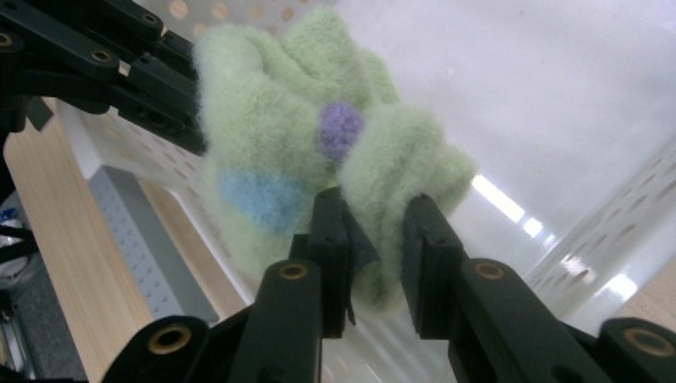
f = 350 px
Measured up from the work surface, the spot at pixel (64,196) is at 0.0 cm.
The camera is 16.8 cm above the work surface.
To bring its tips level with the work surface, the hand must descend 6.3 cm.
